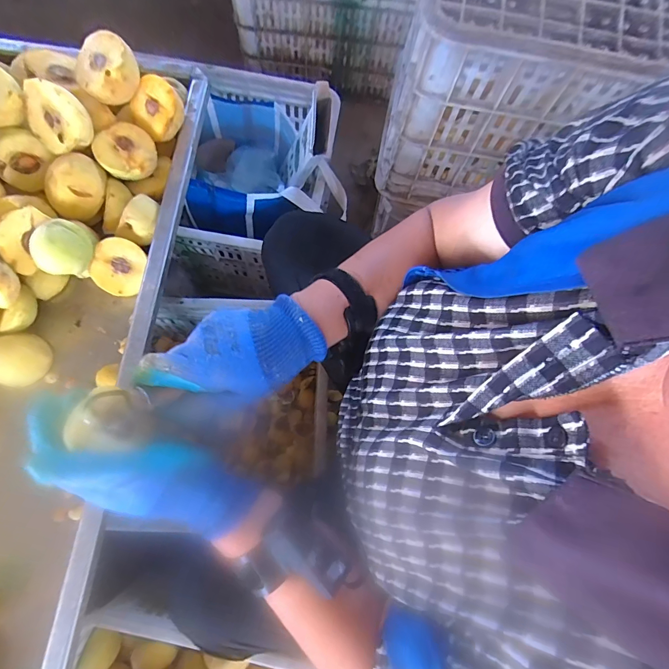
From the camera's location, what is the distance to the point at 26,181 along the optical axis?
1.478 ft

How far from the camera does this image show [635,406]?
19.3 cm

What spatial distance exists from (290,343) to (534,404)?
186 millimetres

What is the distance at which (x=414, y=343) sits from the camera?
0.962 feet

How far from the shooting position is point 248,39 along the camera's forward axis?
1047 mm

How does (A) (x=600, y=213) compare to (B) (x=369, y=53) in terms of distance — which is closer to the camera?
(A) (x=600, y=213)

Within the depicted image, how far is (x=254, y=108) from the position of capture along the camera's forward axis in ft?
2.445

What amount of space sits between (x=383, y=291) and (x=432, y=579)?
0.239 metres

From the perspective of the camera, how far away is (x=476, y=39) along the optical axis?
0.438 m

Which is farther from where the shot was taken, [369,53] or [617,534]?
[369,53]

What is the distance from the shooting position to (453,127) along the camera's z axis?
550 mm

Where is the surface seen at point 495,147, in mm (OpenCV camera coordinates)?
(231, -267, 573)

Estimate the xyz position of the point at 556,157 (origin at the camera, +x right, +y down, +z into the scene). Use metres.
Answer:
(0.142, -0.113, 0.256)

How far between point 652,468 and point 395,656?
0.207m

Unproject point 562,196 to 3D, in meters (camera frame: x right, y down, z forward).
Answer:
(0.143, -0.086, 0.250)

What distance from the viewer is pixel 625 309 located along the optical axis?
0.186 m

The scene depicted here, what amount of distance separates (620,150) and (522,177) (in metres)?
0.070

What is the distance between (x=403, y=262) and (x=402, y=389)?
139 millimetres

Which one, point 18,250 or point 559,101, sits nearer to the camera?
point 18,250

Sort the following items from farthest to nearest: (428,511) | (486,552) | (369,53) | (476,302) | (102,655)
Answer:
1. (369,53)
2. (102,655)
3. (476,302)
4. (428,511)
5. (486,552)

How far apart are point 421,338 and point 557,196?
12.4cm

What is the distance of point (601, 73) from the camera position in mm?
443

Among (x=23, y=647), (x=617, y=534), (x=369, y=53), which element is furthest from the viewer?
(x=369, y=53)
